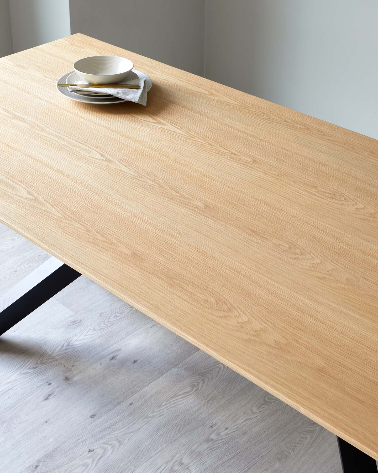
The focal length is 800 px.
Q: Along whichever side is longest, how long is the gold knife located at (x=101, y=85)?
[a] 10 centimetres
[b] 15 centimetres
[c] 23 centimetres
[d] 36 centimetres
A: c
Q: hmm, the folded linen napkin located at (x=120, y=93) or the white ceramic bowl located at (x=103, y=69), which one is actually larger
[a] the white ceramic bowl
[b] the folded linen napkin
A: b
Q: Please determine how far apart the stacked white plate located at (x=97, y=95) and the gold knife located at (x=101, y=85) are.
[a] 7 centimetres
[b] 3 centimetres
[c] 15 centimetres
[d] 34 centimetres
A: b
